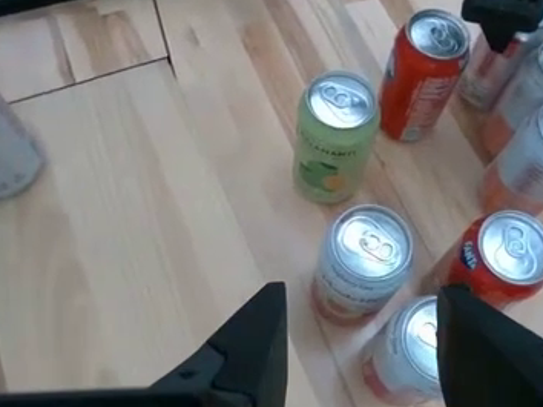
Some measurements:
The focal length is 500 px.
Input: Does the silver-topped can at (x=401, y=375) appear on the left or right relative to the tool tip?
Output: right
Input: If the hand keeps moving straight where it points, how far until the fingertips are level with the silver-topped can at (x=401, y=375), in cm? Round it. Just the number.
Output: 17
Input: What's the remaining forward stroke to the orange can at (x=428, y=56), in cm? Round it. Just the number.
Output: 32
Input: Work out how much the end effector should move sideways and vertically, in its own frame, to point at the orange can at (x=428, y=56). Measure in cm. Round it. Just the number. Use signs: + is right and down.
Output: (8, -4)
